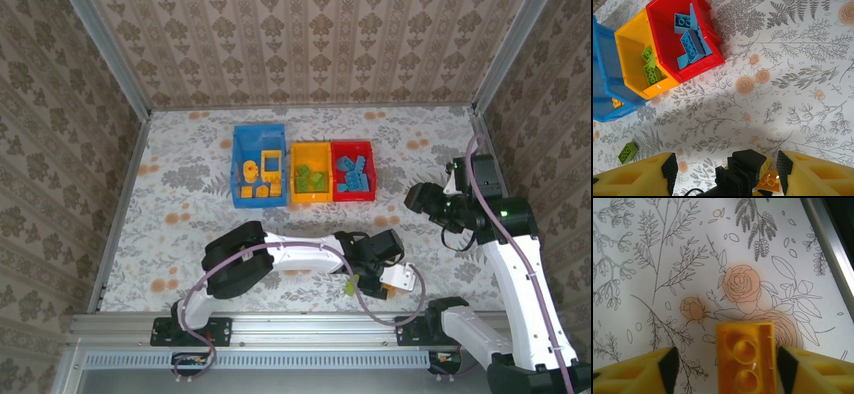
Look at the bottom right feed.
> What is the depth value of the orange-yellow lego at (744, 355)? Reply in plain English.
Along the camera's viewing axis, the orange-yellow lego at (744, 355) is 8.7 centimeters out.
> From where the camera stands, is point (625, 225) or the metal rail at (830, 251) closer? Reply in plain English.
Of the two, point (625, 225) and the metal rail at (830, 251), the one nearest the camera is the metal rail at (830, 251).
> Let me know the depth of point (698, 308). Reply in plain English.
Point (698, 308) lies at roughly 11.6 centimeters from the camera.
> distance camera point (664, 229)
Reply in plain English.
Point (664, 229) has a depth from the camera of 12.6 centimeters.
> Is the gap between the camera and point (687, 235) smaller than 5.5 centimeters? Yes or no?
No.
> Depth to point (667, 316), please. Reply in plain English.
The estimated depth of point (667, 316) from the camera is 12.1 centimeters.
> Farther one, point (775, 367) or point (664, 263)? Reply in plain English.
Between point (775, 367) and point (664, 263), the more distant from the lens is point (664, 263).
